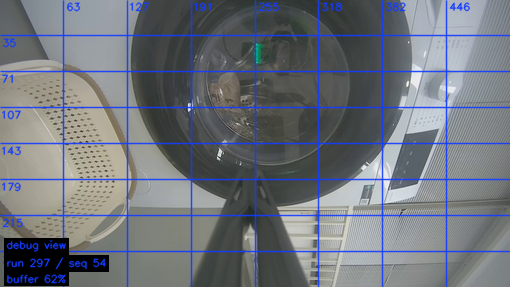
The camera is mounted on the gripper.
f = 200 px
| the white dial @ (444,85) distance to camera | 0.32 m |
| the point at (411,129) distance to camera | 0.37 m |
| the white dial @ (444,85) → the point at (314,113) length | 0.23 m |
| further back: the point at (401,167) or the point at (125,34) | The point at (401,167) |
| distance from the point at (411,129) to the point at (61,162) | 0.73 m |
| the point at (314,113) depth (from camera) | 0.37 m |
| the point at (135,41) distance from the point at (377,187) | 0.56 m |
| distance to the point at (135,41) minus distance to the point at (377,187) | -0.13 m |
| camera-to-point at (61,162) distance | 0.40 m |
